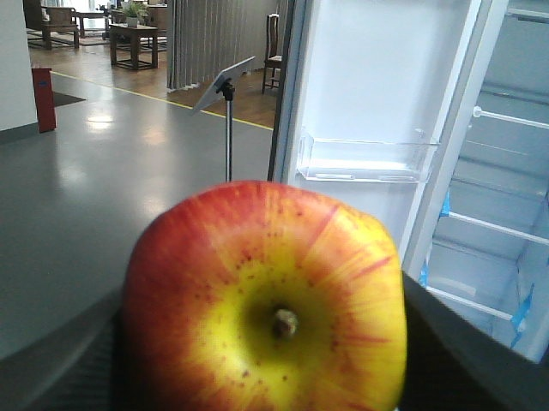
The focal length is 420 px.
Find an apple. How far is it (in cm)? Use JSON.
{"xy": [263, 299], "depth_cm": 9.0}
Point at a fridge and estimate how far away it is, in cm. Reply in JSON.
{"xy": [413, 111], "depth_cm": 87.9}
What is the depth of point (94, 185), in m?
3.03
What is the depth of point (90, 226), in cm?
254.9
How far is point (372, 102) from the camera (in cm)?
85.4
